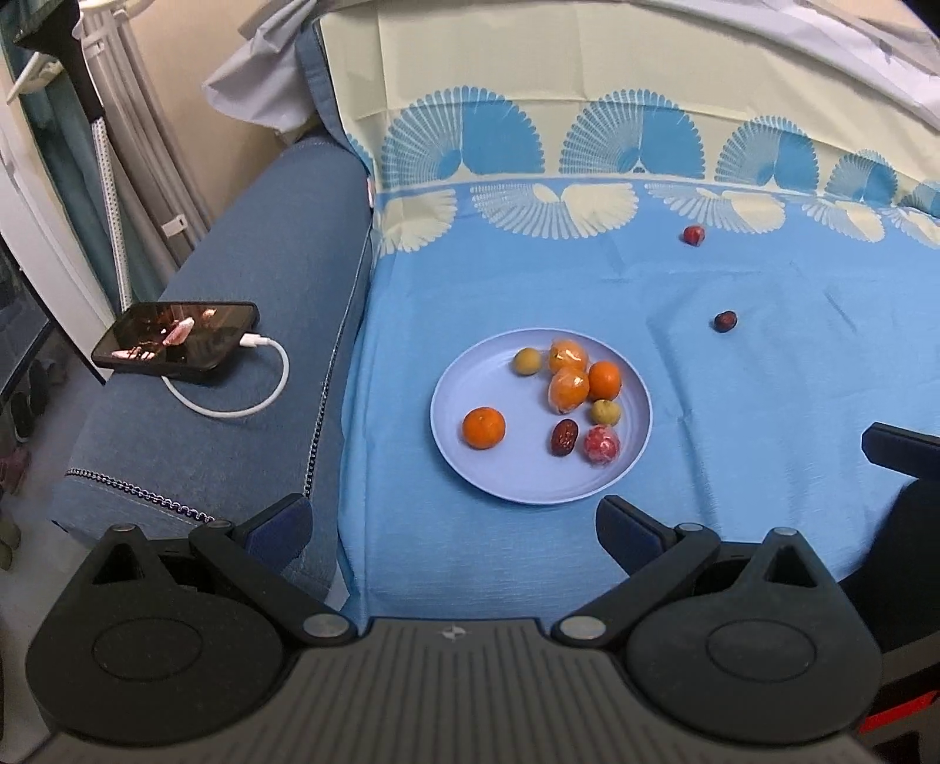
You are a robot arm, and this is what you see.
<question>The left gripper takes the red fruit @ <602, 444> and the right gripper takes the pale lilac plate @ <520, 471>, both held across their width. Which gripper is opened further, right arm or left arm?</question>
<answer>right arm</answer>
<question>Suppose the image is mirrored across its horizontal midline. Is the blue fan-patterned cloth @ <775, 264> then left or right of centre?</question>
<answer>right</answer>
